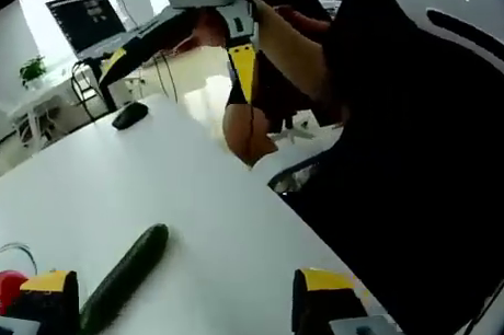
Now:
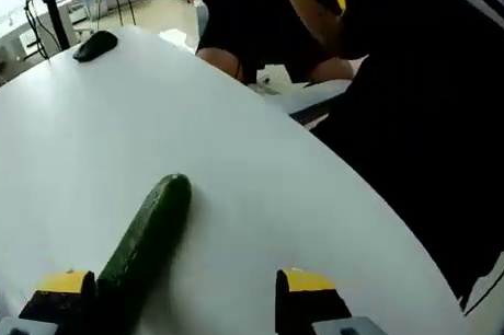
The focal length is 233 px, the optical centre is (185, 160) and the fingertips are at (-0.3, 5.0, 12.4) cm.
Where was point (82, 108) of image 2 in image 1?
[115, 169]
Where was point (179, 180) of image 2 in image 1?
[161, 228]
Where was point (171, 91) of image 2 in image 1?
[179, 159]
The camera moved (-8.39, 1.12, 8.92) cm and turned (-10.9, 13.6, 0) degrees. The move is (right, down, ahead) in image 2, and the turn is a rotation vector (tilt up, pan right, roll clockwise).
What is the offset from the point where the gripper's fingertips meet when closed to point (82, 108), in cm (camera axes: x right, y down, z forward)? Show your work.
Match in image 1: (115, 169)
Lens distortion: too large to triangulate
Depth ≈ 27.7 cm
Right of the camera ≈ -13.4 cm
Down from the camera ≈ -6.7 cm
Offset = (right, down, depth) − fingertips = (-13.4, -6.7, 27.7) − (-0.3, 5.0, 12.4) = (-13.1, -11.7, 15.3) cm
Between the fingers? no
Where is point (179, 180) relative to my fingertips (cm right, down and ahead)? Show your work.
Match in image 1: (161, 228)
Lens distortion: small
Without the rotation = (161, 228) rotated by (10.9, -13.6, 0) degrees = (104, 184)
Parallax in x = 104 − 179 = -75 px
Pixels from centre = 104 − 185 = -81 px
Depth = (focal length × move right − pixels from centre × move ahead) / parallax = (233 × (-8.39) − (-81) × 8.92) / (-75) = (-1954.87 − (-722.52)) / (-75) = -1232.35 / (-75) = 16.4 cm
Right of the camera = (x − centre x) × depth / focal length = (179 − 185) × 16.4 / 233 = -0.4 cm
Down from the camera = (y − centre y) × depth / focal length = (180 − 160) × 16.4 / 233 = 1.4 cm
Offset = (right, down, depth) − fingertips = (-0.4, 1.4, 16.4) − (-0.3, 5.0, 12.4) = (-0.1, -3.6, 4.0) cm
Between the fingers? no
